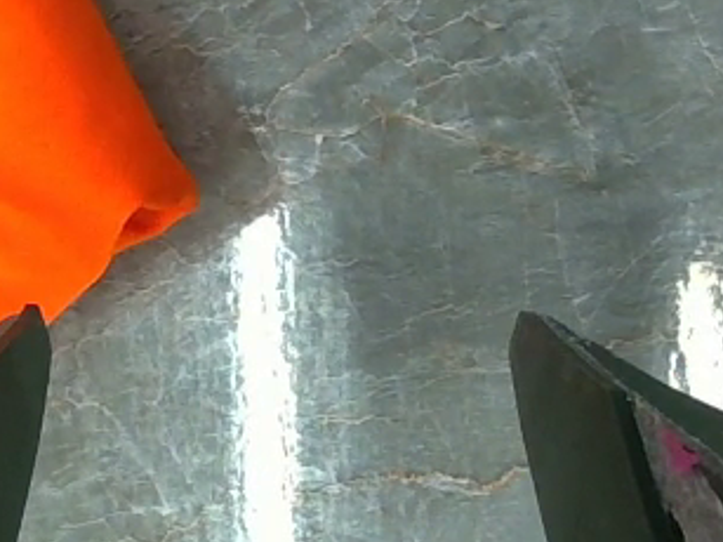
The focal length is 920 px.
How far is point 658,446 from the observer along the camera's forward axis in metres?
0.097

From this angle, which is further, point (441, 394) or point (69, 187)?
point (441, 394)

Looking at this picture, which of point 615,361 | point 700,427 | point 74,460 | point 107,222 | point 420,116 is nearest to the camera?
point 700,427

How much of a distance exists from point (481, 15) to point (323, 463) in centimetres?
11.6

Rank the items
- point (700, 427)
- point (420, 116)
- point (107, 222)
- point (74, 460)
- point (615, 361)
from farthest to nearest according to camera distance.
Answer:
point (74, 460)
point (420, 116)
point (107, 222)
point (615, 361)
point (700, 427)

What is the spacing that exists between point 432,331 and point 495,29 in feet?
0.240

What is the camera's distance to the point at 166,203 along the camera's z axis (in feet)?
0.683

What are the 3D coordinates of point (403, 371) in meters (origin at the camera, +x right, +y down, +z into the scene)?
(0.010, 0.024, 0.228)

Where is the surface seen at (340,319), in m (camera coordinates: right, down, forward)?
(-0.006, 0.012, 0.230)

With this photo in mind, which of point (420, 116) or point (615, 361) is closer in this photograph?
point (615, 361)

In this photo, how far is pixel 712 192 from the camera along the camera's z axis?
0.689 feet

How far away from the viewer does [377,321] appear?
228mm

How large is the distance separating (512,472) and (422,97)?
0.300ft

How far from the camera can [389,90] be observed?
22.2 cm

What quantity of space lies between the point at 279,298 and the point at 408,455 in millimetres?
50

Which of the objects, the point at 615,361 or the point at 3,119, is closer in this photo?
the point at 615,361

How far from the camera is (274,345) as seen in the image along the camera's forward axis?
0.234 metres

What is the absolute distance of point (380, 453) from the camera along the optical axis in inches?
9.09

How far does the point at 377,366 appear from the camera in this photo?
229 millimetres

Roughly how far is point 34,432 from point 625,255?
13.6 centimetres

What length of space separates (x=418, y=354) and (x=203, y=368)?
0.056m

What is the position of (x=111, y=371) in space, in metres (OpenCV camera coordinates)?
(-0.067, 0.027, 0.244)

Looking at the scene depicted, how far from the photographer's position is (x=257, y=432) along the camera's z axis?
0.237 m
